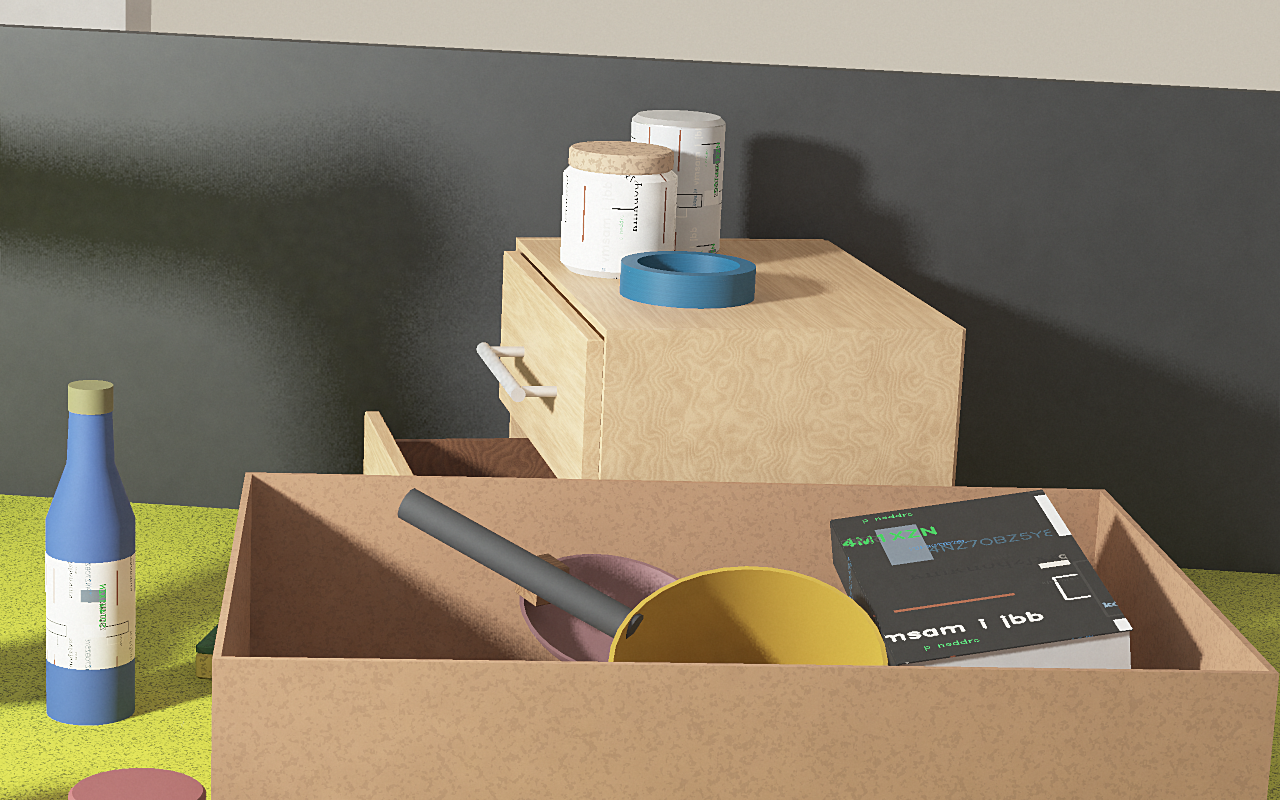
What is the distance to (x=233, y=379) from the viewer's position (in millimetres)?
2451

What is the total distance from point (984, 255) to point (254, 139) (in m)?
0.623

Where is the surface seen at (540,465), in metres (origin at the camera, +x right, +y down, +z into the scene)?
(-0.082, 0.054, 2.330)

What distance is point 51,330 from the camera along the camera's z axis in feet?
8.046

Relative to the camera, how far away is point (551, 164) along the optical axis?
7.836 ft

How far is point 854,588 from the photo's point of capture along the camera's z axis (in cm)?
182.8

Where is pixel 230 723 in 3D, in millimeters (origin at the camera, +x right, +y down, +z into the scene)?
(-225, 178, 1564)

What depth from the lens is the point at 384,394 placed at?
2444mm

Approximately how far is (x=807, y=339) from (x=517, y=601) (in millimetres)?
273

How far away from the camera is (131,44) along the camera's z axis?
239.1cm

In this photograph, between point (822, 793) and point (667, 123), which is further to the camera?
point (667, 123)

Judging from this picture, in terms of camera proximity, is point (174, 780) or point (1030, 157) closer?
point (174, 780)

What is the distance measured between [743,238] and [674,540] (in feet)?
1.577

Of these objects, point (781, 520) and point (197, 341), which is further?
point (197, 341)

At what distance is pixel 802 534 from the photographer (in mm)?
1983

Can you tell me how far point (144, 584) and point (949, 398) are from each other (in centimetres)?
67.0

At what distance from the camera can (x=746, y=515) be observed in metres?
1.976
